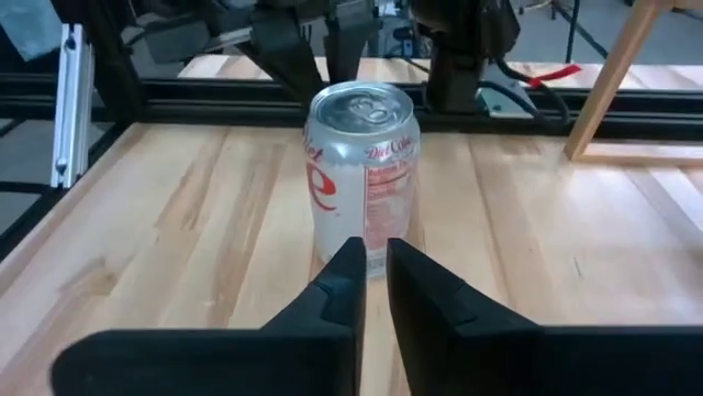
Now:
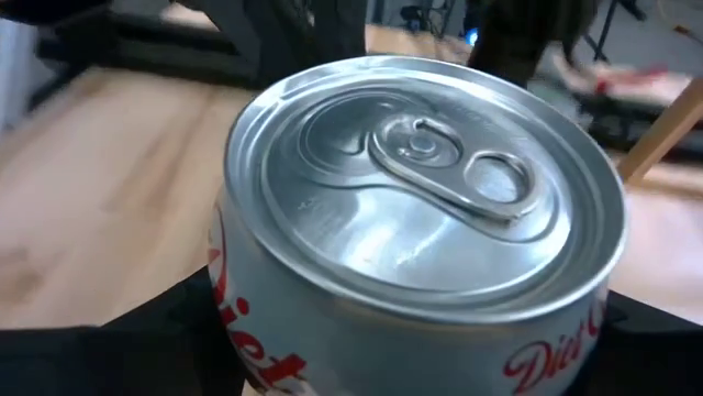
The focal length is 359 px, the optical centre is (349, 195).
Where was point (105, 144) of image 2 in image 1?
[150, 180]
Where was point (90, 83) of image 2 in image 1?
[131, 136]
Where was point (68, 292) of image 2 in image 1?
[138, 283]
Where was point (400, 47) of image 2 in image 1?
[378, 74]
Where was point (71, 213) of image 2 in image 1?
[132, 231]
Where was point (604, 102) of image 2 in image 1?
[552, 97]
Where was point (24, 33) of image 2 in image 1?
[85, 106]
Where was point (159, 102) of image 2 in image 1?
[186, 144]
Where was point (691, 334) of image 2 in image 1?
on the gripper
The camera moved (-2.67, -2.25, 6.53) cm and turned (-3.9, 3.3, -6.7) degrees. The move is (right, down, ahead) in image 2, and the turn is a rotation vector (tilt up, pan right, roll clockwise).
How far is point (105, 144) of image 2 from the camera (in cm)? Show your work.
Match in image 1: (150, 180)
Lens distortion: small
With the camera's turn undone = (150, 180) rotated by (3.9, -3.3, 6.7) degrees = (125, 129)
Shift in x = 125 − 105 = 20 px
Pixels from centre = 125 − 349 = -224 px
Depth = (focal length × move right − pixels from centre × move ahead) ÷ shift = (359 × (-2.67) − (-224) × 6.53) ÷ 20 = (-958.53 − (-1462.72)) ÷ 20 = 504.19 ÷ 20 = 25.2 cm
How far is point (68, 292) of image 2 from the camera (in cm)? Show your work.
Match in image 1: (138, 283)
Lens distortion: small
With the camera's turn undone = (138, 283) rotated by (3.9, -3.3, 6.7) degrees = (104, 233)
Shift in y = 233 − 292 = -59 px
Pixels from centre = 233 − 195 = 38 px
Depth = (focal length × move down − pixels from centre × move ahead) ÷ shift = (359 × (-2.25) − 38 × 6.53) ÷ (-59) = (-807.75 − 248.14) ÷ (-59) = -1055.89 ÷ (-59) = 17.9 cm
